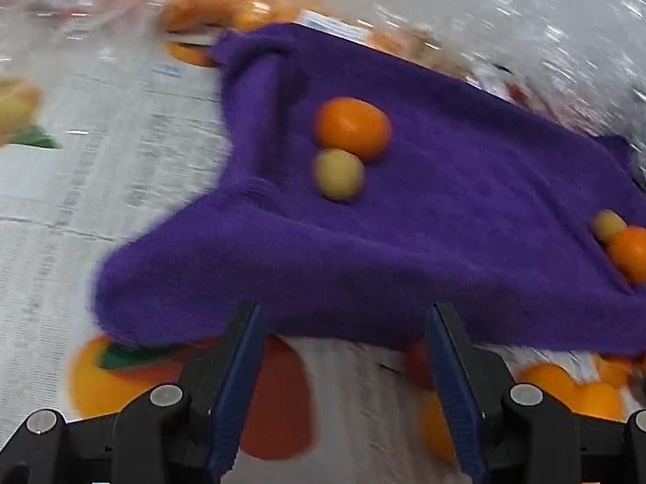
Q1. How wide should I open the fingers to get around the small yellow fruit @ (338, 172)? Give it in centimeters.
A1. 2.4 cm

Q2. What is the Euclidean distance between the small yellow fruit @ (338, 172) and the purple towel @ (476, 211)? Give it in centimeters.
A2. 10.1 cm

